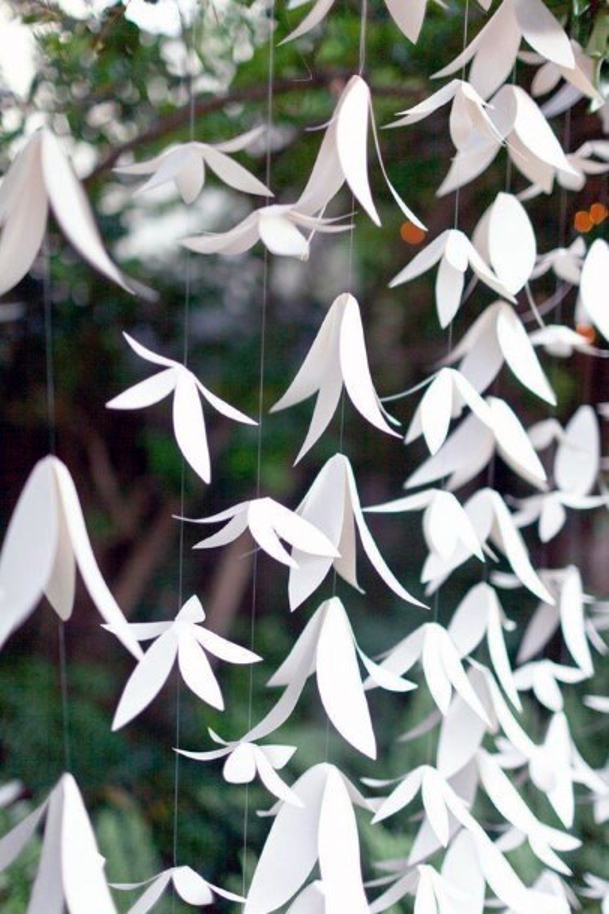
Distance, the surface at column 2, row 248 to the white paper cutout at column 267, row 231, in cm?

About 20.5 centimetres

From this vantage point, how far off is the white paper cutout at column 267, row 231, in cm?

About 96.7 centimetres

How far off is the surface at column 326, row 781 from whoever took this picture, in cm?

About 98.5 centimetres

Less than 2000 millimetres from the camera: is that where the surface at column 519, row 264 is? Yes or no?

Yes

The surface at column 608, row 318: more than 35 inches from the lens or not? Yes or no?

Yes

